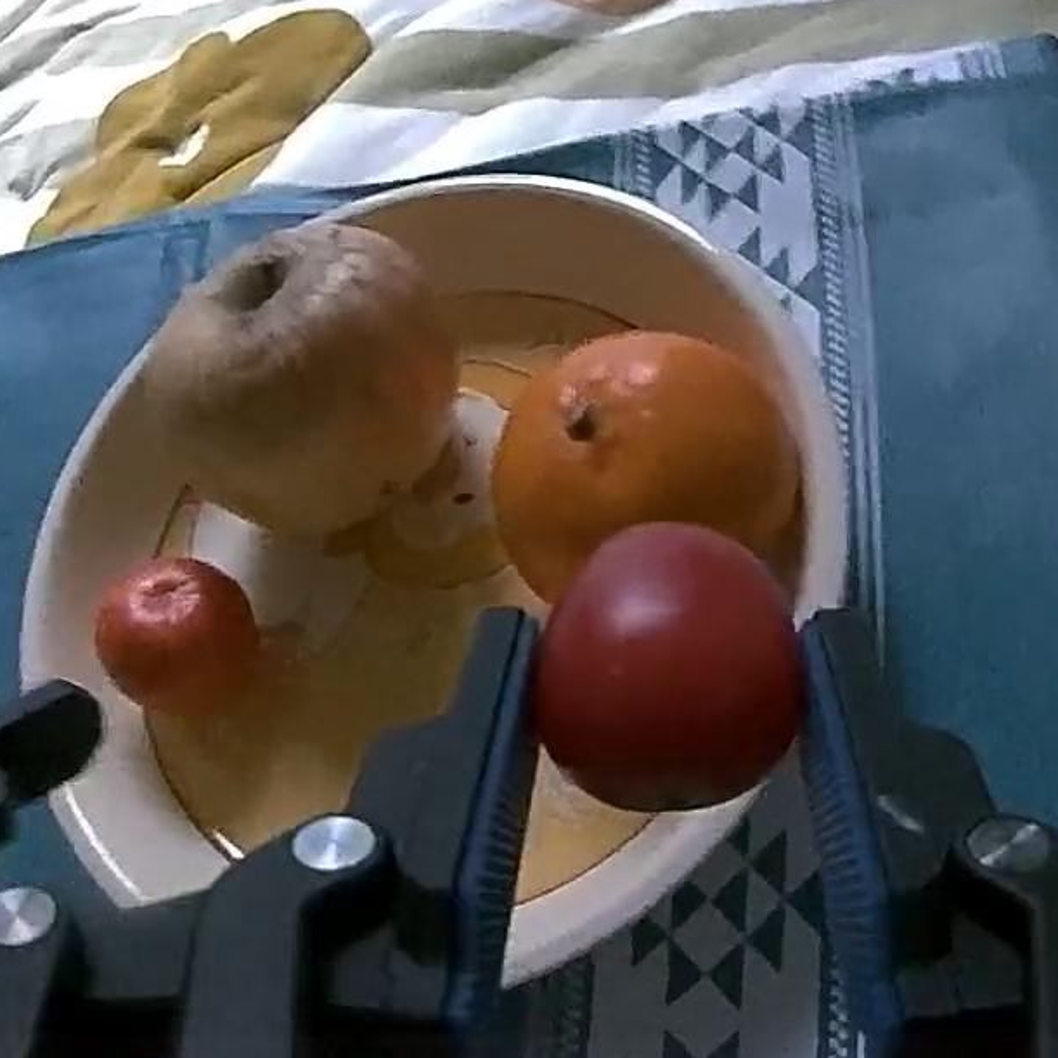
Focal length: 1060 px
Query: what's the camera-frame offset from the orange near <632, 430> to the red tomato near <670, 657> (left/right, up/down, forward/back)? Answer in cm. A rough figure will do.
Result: right 1, down 2, back 9
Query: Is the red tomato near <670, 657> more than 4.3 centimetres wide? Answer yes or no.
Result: No.
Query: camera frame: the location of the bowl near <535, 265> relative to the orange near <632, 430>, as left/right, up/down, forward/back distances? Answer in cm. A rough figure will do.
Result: left 3, up 4, forward 8
